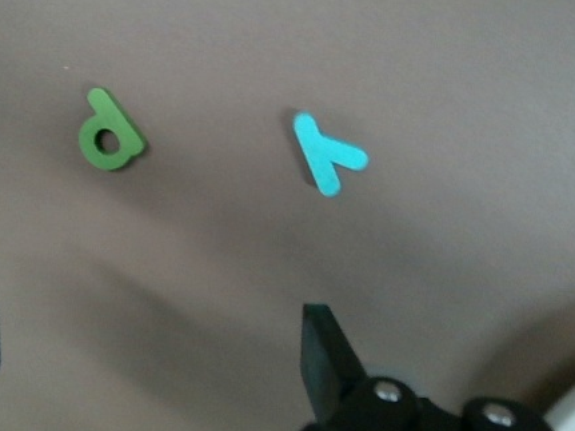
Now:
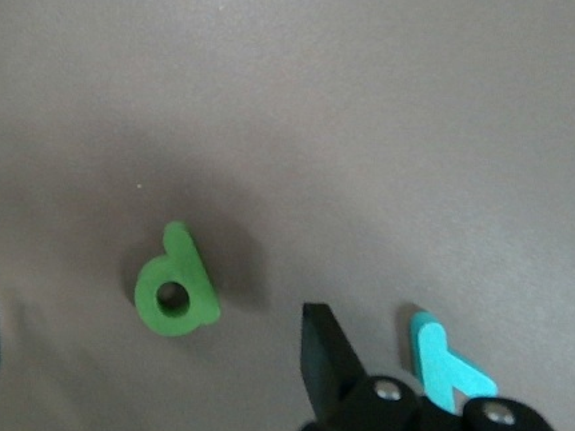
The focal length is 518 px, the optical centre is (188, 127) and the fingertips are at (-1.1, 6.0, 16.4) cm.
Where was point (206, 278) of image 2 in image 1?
[126, 121]
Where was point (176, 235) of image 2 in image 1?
[97, 96]
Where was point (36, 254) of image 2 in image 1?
[9, 134]
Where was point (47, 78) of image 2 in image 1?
out of view
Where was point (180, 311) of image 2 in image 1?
[114, 149]
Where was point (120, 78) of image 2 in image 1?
out of view
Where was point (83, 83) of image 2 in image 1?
[9, 3]
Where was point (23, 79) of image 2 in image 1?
out of view
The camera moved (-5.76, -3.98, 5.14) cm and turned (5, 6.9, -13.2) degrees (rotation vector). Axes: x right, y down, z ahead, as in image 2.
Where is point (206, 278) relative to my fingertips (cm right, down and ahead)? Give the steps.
Same point in image 1: (126, 121)
Lens distortion: small
With the camera's turn undone = (126, 121) rotated by (-5, -6.9, 13.2) degrees = (60, 145)
Parallax in x = 60 - 206 = -146 px
Pixels from centre = 60 - 188 = -128 px
Depth = (focal length × move right - pixels from centre × move ahead) / parallax = (518 × (-5.76) - (-128) × 5.14) / (-146) = (-2983.68 - (-657.92)) / (-146) = -2325.76 / (-146) = 15.9 cm
Right of the camera = (x - centre x) × depth / focal length = (206 - 188) × 15.9 / 518 = 0.6 cm
Down from the camera = (y - centre y) × depth / focal length = (278 - 127) × 15.9 / 518 = 4.6 cm
From the fingertips = (right, down, depth) - fingertips = (0.6, 4.6, 15.9) - (-1.1, 6.0, 16.4) = (1.7, -1.4, -0.5) cm
Would the fingertips close on that exact spot? maybe
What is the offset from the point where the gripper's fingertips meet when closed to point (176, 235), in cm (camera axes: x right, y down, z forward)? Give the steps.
Same point in image 1: (97, 96)
Lens distortion: small
With the camera's turn undone = (97, 96) rotated by (-5, -6.9, 13.2) degrees = (37, 113)
Parallax in x = 37 - 176 = -139 px
Pixels from centre = 37 - 188 = -151 px
Depth = (focal length × move right - pixels from centre × move ahead) / parallax = (518 × (-5.76) - (-151) × 5.14) / (-139) = (-2983.68 - (-776.14)) / (-139) = -2207.54 / (-139) = 15.9 cm
Right of the camera = (x - centre x) × depth / focal length = (176 - 188) × 15.9 / 518 = -0.4 cm
Down from the camera = (y - centre y) × depth / focal length = (235 - 127) × 15.9 / 518 = 3.3 cm
From the fingertips = (right, down, depth) - fingertips = (-0.4, 3.3, 15.9) - (-1.1, 6.0, 16.4) = (0.7, -2.7, -0.5) cm
Would the fingertips close on that exact spot? no
